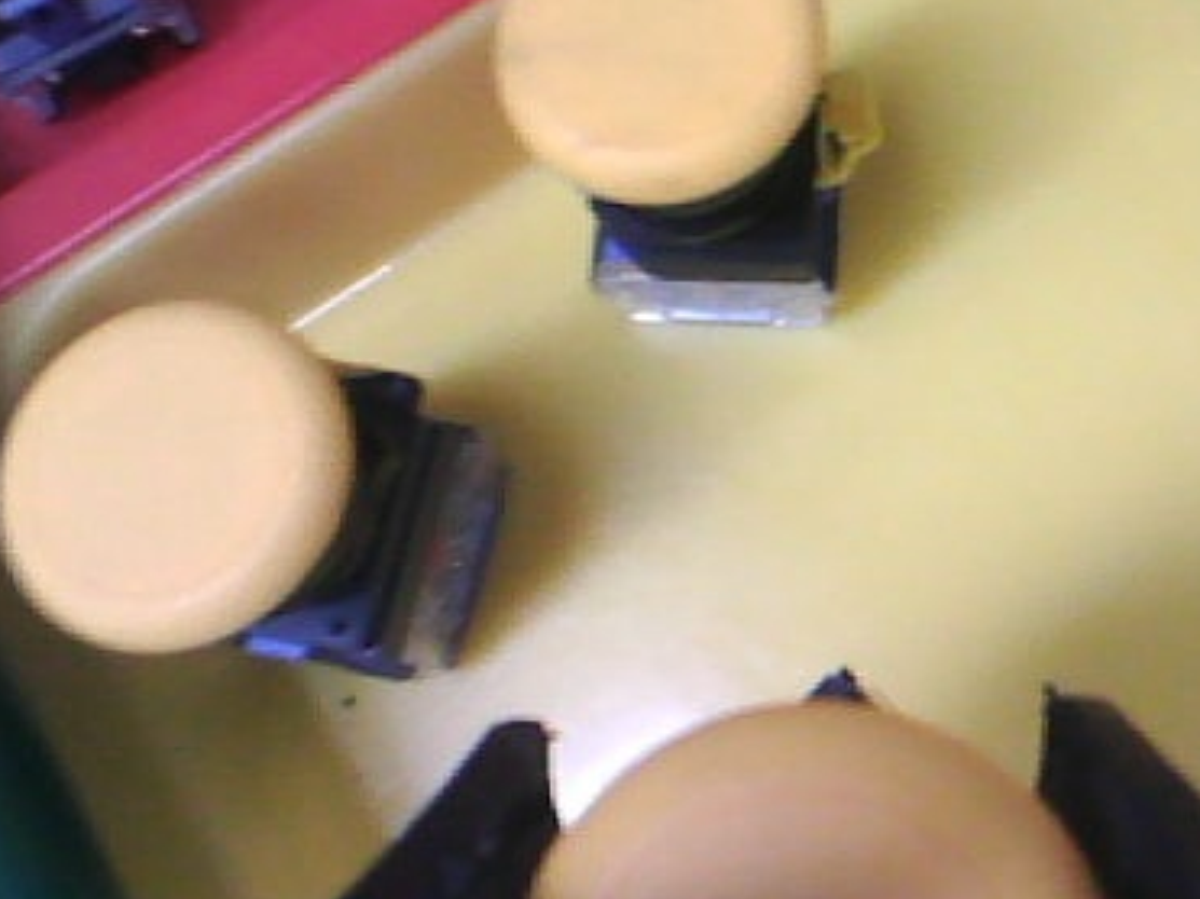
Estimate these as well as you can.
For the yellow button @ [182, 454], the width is 0.038 metres.
